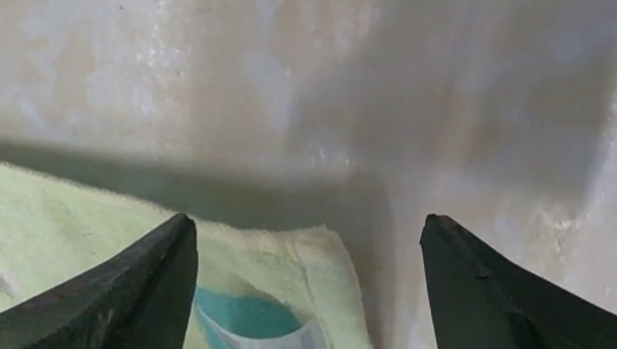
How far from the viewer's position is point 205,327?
0.220 metres

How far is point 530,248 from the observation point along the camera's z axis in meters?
0.167

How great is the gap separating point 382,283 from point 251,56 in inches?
3.23

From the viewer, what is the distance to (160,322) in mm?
116

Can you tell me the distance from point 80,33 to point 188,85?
4.1 centimetres

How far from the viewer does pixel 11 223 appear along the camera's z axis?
0.787ft

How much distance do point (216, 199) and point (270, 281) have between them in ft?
0.107

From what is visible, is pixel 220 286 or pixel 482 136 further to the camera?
pixel 220 286

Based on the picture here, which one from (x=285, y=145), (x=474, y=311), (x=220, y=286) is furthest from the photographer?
(x=220, y=286)

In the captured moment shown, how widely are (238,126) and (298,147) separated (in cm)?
2.0

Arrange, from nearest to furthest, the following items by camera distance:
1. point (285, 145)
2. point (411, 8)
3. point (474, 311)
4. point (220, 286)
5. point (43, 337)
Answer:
1. point (43, 337)
2. point (474, 311)
3. point (411, 8)
4. point (285, 145)
5. point (220, 286)

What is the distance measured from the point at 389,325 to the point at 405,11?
102 millimetres

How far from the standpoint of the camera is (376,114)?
0.167 m

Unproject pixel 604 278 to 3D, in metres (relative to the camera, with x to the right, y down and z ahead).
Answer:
(0.083, 0.029, 0.163)

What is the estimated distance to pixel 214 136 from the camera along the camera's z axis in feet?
0.620

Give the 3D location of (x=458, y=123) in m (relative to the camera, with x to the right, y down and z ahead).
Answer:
(0.041, -0.014, 0.160)

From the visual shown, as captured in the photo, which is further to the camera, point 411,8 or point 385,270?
point 385,270

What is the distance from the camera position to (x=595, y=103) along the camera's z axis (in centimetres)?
14.5

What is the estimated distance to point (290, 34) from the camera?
16.6 cm

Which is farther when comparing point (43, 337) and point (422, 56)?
point (422, 56)

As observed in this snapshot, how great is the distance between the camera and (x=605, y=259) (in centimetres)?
16.1

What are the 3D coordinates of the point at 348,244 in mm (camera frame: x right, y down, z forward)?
(13, 22, 188)

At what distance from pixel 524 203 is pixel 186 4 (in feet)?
0.369
